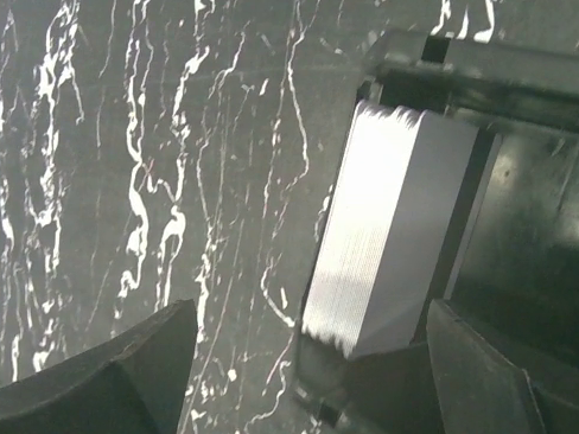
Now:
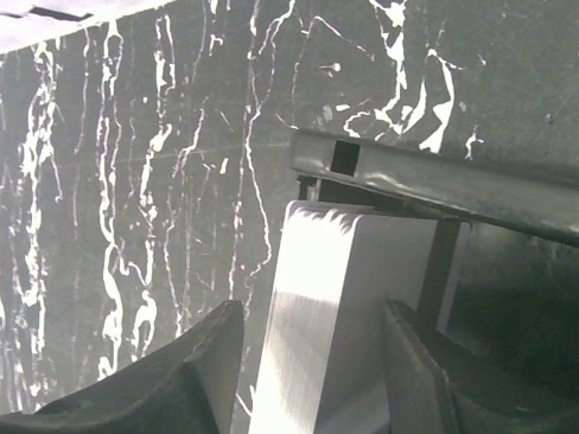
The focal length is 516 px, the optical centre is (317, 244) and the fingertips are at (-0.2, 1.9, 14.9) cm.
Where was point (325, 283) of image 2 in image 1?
[386, 180]
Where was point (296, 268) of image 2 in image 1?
[362, 165]
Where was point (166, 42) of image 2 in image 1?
out of view
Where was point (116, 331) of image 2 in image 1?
[141, 246]
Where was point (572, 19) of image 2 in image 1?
out of view
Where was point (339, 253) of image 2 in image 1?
[404, 146]
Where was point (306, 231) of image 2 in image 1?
[373, 129]
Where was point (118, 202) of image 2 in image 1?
[147, 122]
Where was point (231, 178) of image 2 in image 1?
[271, 98]
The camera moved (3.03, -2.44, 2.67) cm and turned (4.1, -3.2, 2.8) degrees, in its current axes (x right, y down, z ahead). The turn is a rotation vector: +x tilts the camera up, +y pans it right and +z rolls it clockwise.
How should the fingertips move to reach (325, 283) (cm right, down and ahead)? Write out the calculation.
Same point in image 1: (386, 180)
Lens distortion: small
Corrected for the turn = (386, 180) rotated by (-4.1, 3.2, -2.8) degrees = (413, 213)
Parallax in x = 413 − 325 = 88 px
Pixels from centre = 413 − 317 = 96 px
Depth = (focal length × move right − pixels from centre × move ahead) ÷ parallax = (516 × 3.03 − 96 × 2.67) ÷ 88 = (1563.48 − 256.32) ÷ 88 = 1307.16 ÷ 88 = 14.9 cm
Right of the camera = (x − centre x) × depth ÷ focal length = (325 − 317) × 14.9 ÷ 516 = 0.2 cm
Down from the camera = (y − centre y) × depth ÷ focal length = (283 − 244) × 14.9 ÷ 516 = 1.1 cm
Offset = (right, down, depth) − fingertips = (0.2, 1.1, 14.9) − (-0.2, 1.9, 14.9) = (0.4, -0.8, 0.0) cm
Between the fingers? maybe
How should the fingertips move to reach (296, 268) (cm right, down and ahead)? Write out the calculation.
Same point in image 1: (362, 165)
Lens distortion: small
Corrected for the turn = (362, 165) rotated by (-4.1, 3.2, -2.8) degrees = (388, 199)
Parallax in x = 388 − 296 = 92 px
Pixels from centre = 388 − 317 = 71 px
Depth = (focal length × move right − pixels from centre × move ahead) ÷ parallax = (516 × 3.03 − 71 × 2.67) ÷ 92 = (1563.48 − 189.57) ÷ 92 = 1373.91 ÷ 92 = 14.9 cm
Right of the camera = (x − centre x) × depth ÷ focal length = (296 − 317) × 14.9 ÷ 516 = -0.6 cm
Down from the camera = (y − centre y) × depth ÷ focal length = (268 − 244) × 14.9 ÷ 516 = 0.7 cm
Offset = (right, down, depth) − fingertips = (-0.6, 0.7, 14.9) − (-0.2, 1.9, 14.9) = (-0.4, -1.2, 0.0) cm
Between the fingers? maybe
